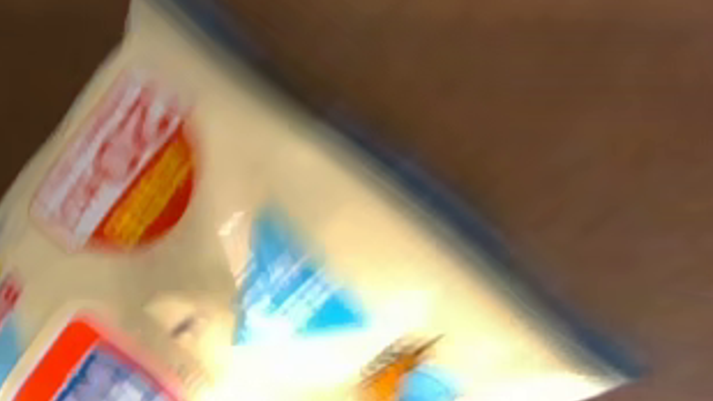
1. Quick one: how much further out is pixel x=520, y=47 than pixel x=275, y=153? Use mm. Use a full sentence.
The depth gap between pixel x=275, y=153 and the farther pixel x=520, y=47 is 39 millimeters.
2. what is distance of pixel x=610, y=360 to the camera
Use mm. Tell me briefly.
The picture puts pixel x=610, y=360 at a depth of 190 millimeters.
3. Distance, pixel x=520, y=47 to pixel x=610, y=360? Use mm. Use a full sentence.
A straight line from pixel x=520, y=47 to pixel x=610, y=360 would be 78 millimeters long.
